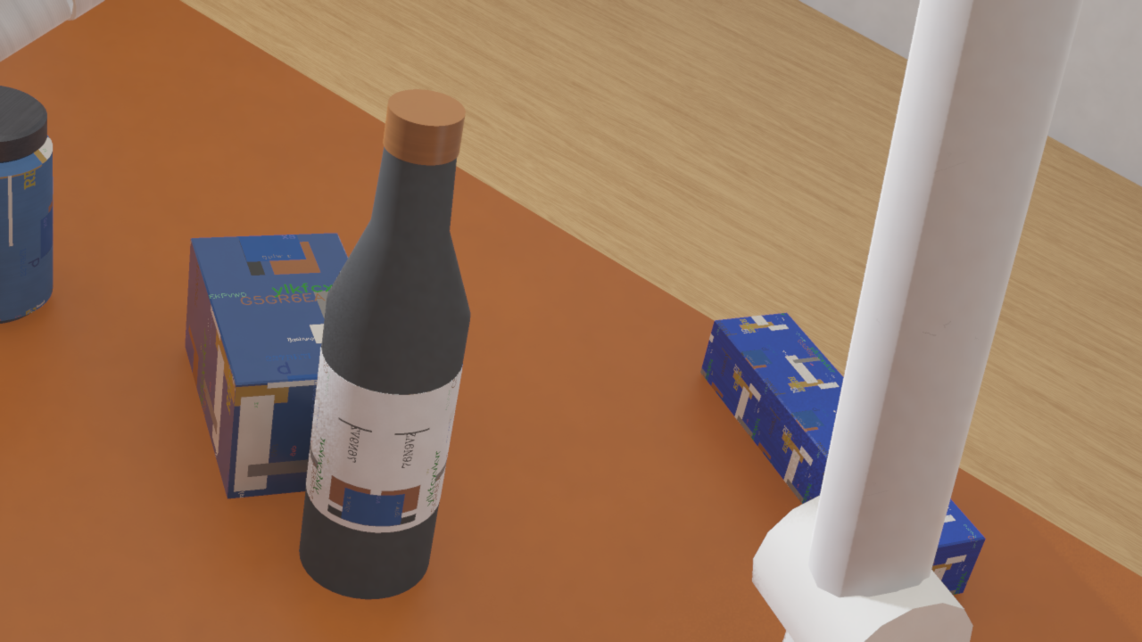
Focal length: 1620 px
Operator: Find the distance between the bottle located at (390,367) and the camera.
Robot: Looks like 65.5 cm.
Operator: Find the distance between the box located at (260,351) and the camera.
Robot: Looks like 74.9 cm.
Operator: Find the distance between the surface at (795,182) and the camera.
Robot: Looks like 286.9 cm.
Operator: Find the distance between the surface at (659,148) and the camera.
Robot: Looks like 288.6 cm.
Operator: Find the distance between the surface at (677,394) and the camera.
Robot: Looks like 89.9 cm.
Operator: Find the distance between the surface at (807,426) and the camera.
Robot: Looks like 83.0 cm.
